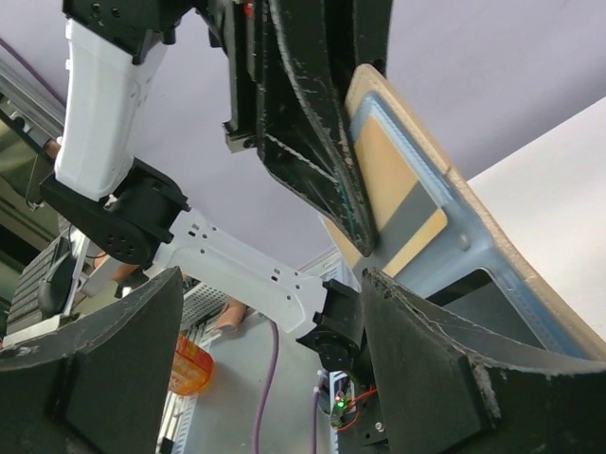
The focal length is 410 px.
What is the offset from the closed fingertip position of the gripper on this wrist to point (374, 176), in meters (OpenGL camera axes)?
(0.042, 0.039, -0.026)

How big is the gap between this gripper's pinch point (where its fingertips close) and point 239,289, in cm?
31.8

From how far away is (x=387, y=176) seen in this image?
16.6 cm

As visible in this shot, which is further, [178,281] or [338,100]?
[338,100]

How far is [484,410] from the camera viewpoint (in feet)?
0.207

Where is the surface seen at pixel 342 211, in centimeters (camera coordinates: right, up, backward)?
(1.8, 0.7, -19.6)

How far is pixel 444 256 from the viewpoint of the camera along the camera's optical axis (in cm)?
14.8

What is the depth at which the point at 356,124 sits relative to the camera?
0.575 feet

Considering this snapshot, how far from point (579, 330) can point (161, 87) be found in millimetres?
668

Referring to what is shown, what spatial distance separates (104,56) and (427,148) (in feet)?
0.790

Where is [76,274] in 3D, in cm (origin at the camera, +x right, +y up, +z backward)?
(-33.3, -7.0, -57.7)

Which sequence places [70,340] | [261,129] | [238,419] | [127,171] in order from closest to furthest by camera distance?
[70,340] → [261,129] → [127,171] → [238,419]

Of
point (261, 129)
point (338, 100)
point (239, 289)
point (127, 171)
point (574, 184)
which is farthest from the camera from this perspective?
point (574, 184)

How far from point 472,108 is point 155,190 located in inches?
20.16

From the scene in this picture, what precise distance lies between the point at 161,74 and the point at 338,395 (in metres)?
0.556

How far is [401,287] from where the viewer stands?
0.121m

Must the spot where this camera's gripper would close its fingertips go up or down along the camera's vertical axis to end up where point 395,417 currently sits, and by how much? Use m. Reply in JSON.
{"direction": "down", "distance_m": 0.032}

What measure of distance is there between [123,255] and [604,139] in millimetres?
620

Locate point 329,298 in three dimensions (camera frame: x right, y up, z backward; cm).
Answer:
(3.0, -8.4, -48.6)

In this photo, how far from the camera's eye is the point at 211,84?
65.1 cm

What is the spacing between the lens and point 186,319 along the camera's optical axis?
102.7cm

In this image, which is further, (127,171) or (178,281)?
(127,171)

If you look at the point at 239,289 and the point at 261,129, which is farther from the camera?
the point at 239,289

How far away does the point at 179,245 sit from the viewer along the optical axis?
0.426m

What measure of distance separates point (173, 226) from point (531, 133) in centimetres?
59.3

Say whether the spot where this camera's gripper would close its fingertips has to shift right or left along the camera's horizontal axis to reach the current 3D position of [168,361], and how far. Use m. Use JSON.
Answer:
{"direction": "left", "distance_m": 0.029}

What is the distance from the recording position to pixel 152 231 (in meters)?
0.409
